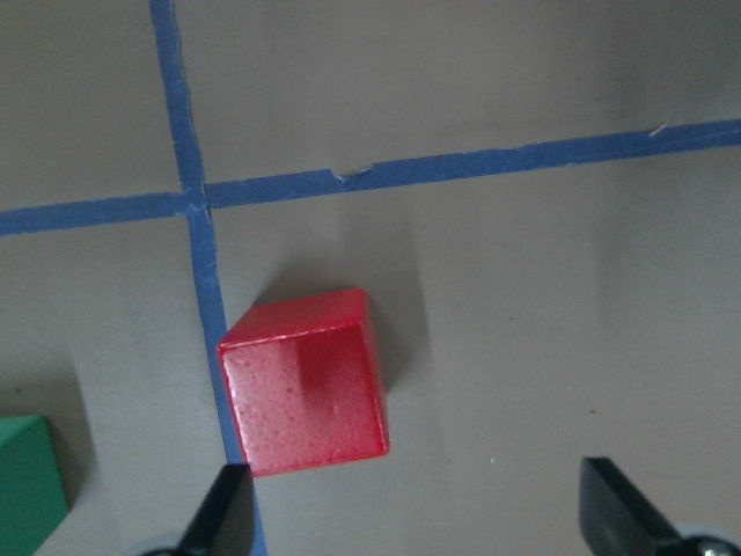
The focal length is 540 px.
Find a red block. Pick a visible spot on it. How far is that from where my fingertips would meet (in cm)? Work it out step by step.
Where the fingertips would meet: at (413, 475), depth ≈ 16.0 cm
Red block: at (299, 358), depth ≈ 17.3 cm
Forward = object depth - fingertip depth = 17.3 - 16.0 = 1.3 cm
Right of the fingertips ≈ -3.6 cm
Down from the fingertips ≈ -3.3 cm
Straight-line distance = √(forward² + right² + down²) = √(1.3² + (-3.6)² + (-3.3)²) = 5.1 cm
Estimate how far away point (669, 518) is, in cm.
23.8
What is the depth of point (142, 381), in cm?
22.4
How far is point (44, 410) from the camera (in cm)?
22.6
